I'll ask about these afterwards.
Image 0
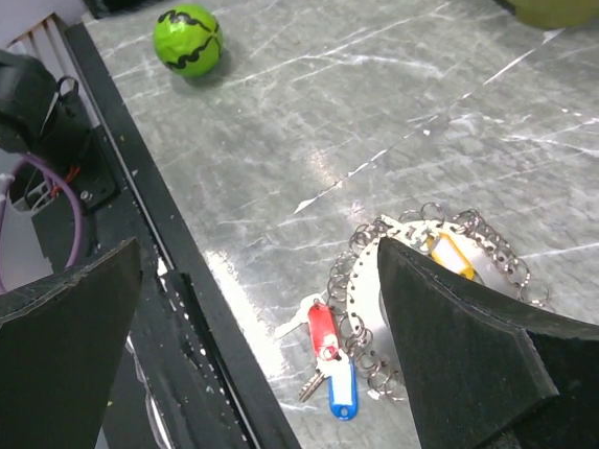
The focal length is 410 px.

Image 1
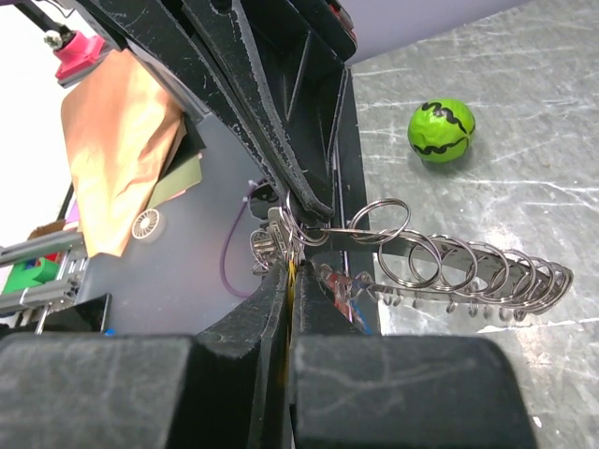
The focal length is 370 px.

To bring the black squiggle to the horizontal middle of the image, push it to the left.
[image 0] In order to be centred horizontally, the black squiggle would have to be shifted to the right.
